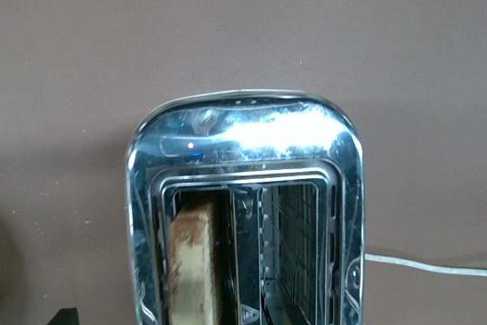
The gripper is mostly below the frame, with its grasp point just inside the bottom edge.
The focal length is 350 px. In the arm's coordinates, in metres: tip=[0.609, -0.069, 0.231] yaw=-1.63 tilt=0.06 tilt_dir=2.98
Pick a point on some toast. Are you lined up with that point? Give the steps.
Toast: at (195, 293)
Going straight down, the gripper lands at: (183, 294)
Offset right in the picture ≈ 0.006 m
Offset up in the picture ≈ 0.000 m
Picture right, in the arm's axes = (cos(yaw), sin(yaw)) = (cos(-1.63), sin(-1.63)) = (-0.059, -0.998)
Picture up, in the arm's axes = (-sin(yaw), cos(yaw)) = (0.998, -0.059)
Move = offset right × picture right + offset up × picture up = 0.006 × (-0.059, -0.998) + 0.000 × (0.998, -0.059) = (0.000, -0.006) m
Goal = tip + move = (0.609, -0.069) + (0.000, -0.006) = (0.609, -0.075) m
Distance to move = √(0.000² + (-0.006)²) = 0.006 m
Lined up (within 0.02 m)? 0.006 < 0.02, so yes
